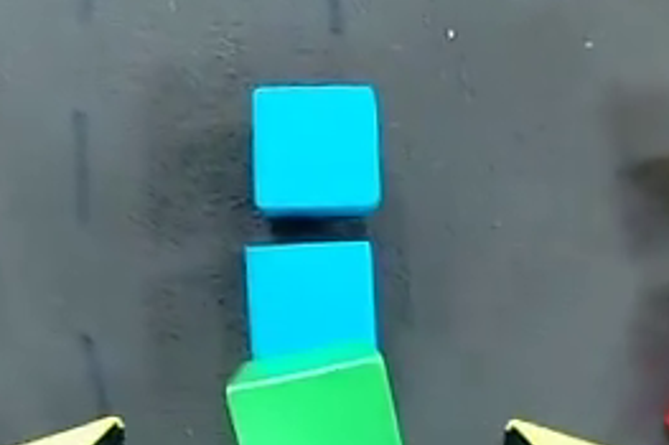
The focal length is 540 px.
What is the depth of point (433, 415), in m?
0.153
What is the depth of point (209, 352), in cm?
15.5
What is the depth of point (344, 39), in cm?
15.9
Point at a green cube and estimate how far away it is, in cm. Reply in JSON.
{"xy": [314, 413], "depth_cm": 9.6}
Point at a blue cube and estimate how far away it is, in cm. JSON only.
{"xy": [314, 130], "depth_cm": 12.8}
